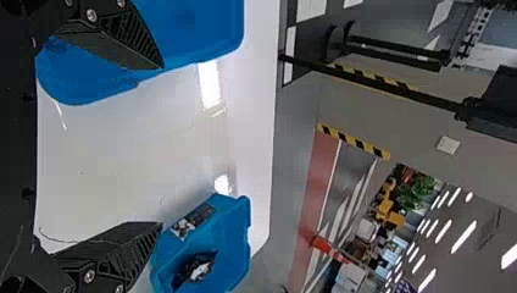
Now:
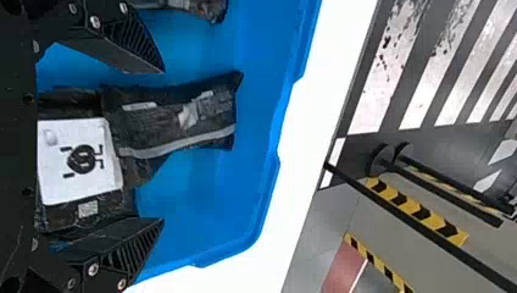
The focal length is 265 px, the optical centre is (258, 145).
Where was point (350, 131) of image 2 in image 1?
[298, 17]
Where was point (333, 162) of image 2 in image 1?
[290, 54]
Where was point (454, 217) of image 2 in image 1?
[404, 77]
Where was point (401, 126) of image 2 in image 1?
[345, 4]
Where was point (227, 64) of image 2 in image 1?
out of view
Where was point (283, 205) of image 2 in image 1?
[255, 38]
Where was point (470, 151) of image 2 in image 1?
[411, 20]
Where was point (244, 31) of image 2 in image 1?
out of view
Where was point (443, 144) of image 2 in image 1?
[386, 17]
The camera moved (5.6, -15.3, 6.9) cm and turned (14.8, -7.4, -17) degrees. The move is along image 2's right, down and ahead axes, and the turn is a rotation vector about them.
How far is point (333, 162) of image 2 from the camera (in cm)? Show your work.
In image 1: (290, 54)
Lens distortion: small
Without the rotation = (290, 54) rotated by (-14.8, 7.4, 17) degrees = (338, 141)
Parallax in y = 141 - 162 = -21 px
Pixels from centre = 141 - 145 = -4 px
Depth = (focal length * move down - pixels from centre * move ahead) / parallax = (265 * (-15.3) - (-4) * 6.9) / (-21) = (-4054.5 - (-27.6)) / (-21) = -4026.9 / (-21) = 191.8 cm
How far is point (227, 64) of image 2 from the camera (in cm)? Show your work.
In image 1: out of view, so can't triangulate
Estimated depth: about 26.8 cm
